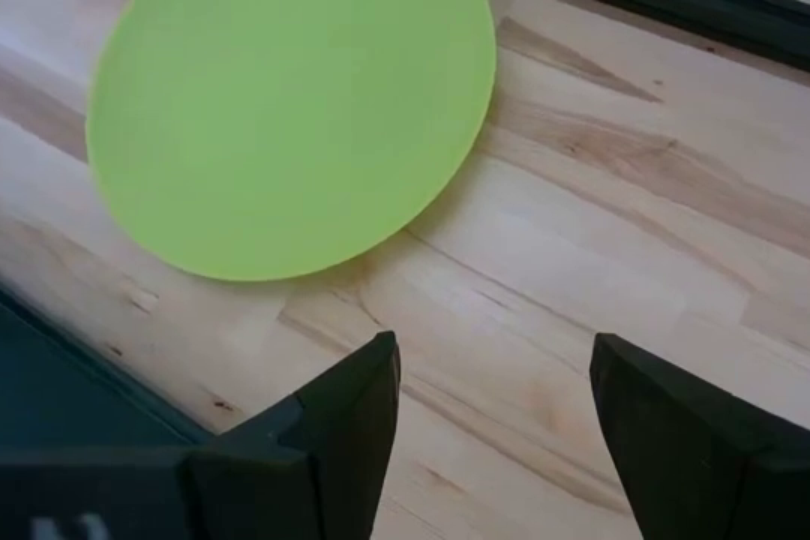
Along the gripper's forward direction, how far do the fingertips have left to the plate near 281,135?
Roughly 21.6 cm.
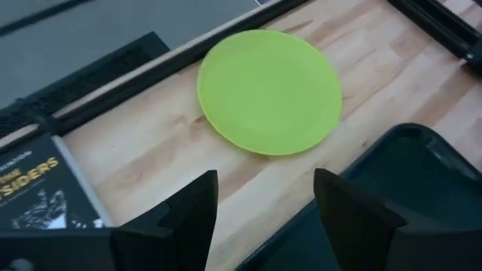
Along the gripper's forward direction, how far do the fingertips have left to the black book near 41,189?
Roughly 18.3 cm.
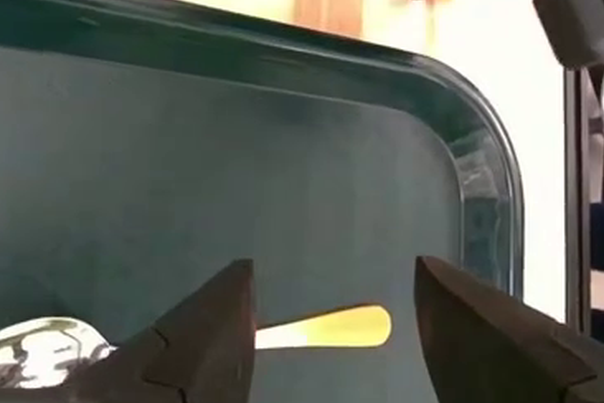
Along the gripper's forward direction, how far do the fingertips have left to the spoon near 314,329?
Roughly 9.8 cm.
